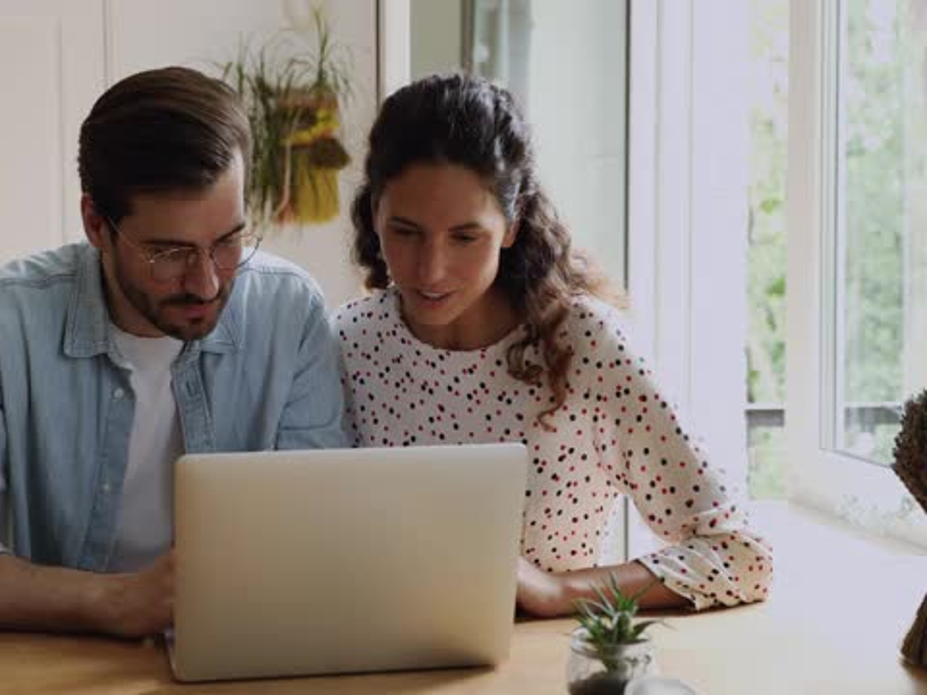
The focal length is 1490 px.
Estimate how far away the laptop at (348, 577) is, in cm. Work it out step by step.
Edges: (176, 563), (520, 552)
Real span ~ 32.3 cm
Span in the image = sqrt((520 - 176)**2 + (563 - 552)**2) = 344 px
Depth = focal length * real span / span in the image = 1490 * 32.3 / 344 = 139.9 cm
